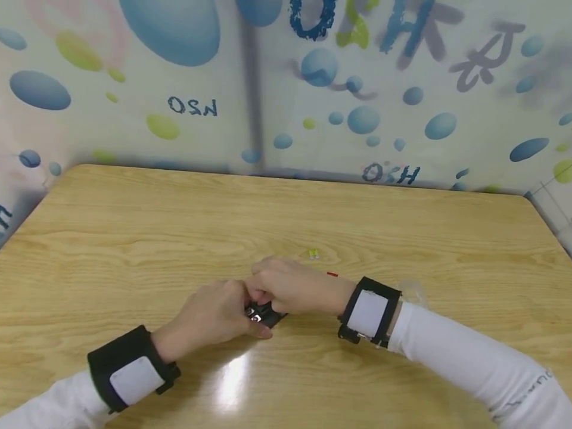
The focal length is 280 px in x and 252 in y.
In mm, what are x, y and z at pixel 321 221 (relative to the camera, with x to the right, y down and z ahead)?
(69, 15, 547)

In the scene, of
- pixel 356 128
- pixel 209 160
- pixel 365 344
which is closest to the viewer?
pixel 365 344

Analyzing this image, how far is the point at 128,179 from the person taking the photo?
59.2cm

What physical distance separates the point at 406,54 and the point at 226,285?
45.4 centimetres

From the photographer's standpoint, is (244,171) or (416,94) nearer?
(416,94)

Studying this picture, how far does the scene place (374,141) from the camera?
547 millimetres

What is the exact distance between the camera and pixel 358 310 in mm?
304

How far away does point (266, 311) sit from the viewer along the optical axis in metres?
0.40

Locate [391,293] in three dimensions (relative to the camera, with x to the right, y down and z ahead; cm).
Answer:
(12.5, 10.5, 32.2)

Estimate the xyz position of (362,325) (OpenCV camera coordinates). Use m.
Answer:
(0.083, 0.133, 0.297)

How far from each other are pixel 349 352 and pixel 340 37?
507mm

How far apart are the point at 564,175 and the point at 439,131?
12.61 inches

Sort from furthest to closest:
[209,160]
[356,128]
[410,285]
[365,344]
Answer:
[209,160]
[356,128]
[410,285]
[365,344]

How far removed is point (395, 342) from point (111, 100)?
580 mm

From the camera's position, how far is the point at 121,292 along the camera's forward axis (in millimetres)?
444

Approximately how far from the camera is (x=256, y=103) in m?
0.49

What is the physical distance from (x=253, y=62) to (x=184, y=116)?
162 millimetres

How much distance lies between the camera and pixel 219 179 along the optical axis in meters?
0.59

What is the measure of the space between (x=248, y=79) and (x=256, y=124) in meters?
0.09

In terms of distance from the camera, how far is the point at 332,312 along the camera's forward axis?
0.33m

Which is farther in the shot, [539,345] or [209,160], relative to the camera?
[209,160]

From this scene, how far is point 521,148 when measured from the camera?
1.603 ft

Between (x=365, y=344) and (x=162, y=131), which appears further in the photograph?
(x=162, y=131)
